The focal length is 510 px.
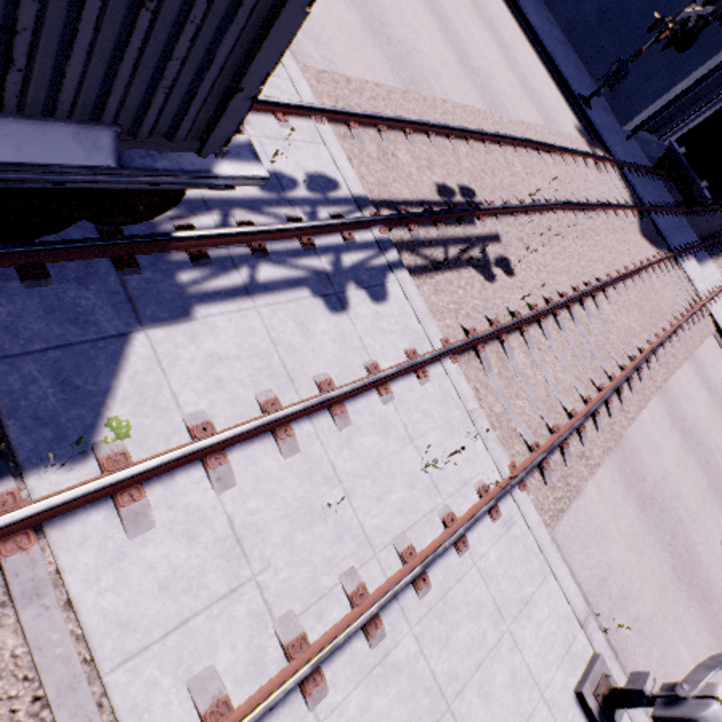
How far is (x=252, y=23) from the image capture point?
3435 millimetres

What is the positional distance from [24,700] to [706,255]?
26018 millimetres

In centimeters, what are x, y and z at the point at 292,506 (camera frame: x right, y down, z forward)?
(-64, 141, 526)

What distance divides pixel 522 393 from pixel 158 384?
19.0ft

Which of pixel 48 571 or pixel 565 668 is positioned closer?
pixel 48 571

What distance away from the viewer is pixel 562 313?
10662 millimetres

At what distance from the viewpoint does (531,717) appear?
5.85 meters

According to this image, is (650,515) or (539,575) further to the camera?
(650,515)

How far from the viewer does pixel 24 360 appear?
446 cm

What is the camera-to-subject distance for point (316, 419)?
583 centimetres

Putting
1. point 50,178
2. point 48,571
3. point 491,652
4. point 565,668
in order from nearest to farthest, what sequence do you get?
point 50,178
point 48,571
point 491,652
point 565,668

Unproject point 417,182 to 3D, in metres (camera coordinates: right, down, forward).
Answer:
(1.09, -3.37, 9.38)

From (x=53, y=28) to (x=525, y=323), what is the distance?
8.12 metres

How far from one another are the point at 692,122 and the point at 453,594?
102ft

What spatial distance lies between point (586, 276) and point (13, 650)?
488 inches

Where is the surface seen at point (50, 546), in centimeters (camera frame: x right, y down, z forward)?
(-222, 133, 407)

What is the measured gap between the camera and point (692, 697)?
526 cm

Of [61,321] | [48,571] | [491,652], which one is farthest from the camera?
[491,652]

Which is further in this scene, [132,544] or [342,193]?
[342,193]

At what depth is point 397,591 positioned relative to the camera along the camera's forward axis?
17.3ft

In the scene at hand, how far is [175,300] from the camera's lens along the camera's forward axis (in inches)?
214

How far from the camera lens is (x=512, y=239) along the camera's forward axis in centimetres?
1092

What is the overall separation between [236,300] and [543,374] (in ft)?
19.2
